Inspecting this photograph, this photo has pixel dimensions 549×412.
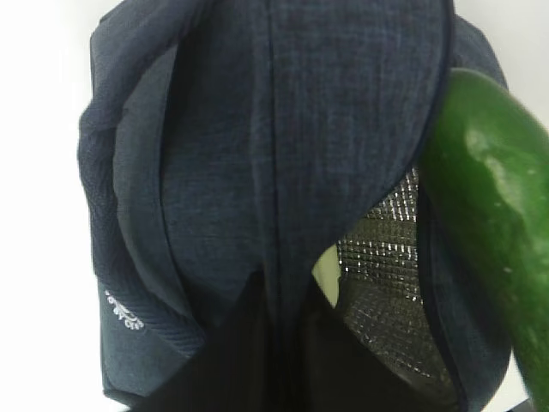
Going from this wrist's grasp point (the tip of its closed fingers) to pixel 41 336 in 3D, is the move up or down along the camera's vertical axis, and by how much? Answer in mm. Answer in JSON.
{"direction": "down", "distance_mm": 49}

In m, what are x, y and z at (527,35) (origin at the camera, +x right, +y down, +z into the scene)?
(0.160, -0.101, 0.271)

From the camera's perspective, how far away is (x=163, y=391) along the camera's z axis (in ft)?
0.21

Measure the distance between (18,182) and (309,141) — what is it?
210 millimetres

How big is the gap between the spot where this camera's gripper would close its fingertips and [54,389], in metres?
0.20

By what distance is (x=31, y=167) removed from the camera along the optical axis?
23.7cm

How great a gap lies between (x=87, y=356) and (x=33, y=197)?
0.317 feet

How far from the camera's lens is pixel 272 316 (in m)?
0.09

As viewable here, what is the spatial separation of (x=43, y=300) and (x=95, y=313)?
0.03 meters

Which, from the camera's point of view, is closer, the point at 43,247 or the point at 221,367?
the point at 221,367

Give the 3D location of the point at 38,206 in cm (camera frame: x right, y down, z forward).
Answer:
(-13.5, 0.7, 23.9)

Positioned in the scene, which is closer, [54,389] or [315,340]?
[315,340]

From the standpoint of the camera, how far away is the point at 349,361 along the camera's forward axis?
75 mm

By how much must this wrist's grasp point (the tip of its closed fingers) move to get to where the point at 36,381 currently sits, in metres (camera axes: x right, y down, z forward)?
(-0.140, 0.075, 0.122)

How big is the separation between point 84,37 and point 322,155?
0.20 metres

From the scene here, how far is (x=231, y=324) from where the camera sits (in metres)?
0.09

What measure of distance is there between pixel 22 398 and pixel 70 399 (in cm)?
2.6

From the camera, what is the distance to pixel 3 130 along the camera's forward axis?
0.23 m

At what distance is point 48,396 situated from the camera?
24.4cm

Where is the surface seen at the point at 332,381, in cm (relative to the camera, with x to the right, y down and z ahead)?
(0.9, 3.1, 6.9)

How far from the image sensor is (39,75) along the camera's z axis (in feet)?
0.78

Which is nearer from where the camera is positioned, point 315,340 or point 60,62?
point 315,340

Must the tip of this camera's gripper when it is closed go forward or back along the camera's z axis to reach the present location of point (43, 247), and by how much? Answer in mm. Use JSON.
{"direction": "forward", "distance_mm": 121}

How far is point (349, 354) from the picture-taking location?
7.8cm

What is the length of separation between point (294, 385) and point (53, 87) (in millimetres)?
221
